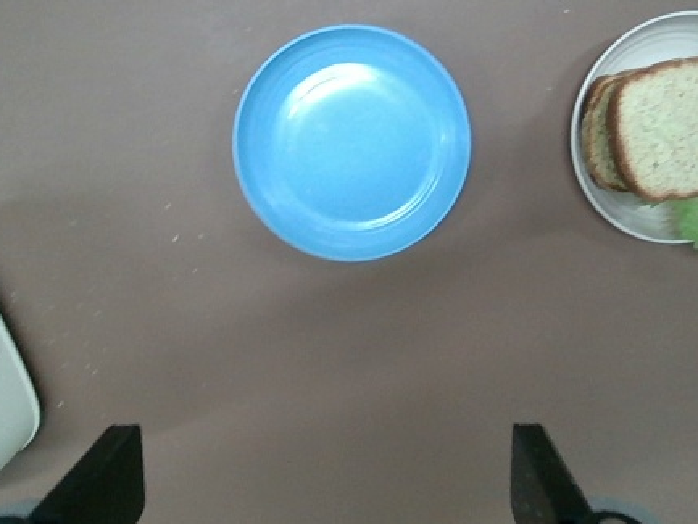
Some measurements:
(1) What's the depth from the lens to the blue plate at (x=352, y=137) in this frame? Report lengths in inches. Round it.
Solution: Approximately 21 inches
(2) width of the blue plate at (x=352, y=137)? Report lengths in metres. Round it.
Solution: Approximately 0.20 metres
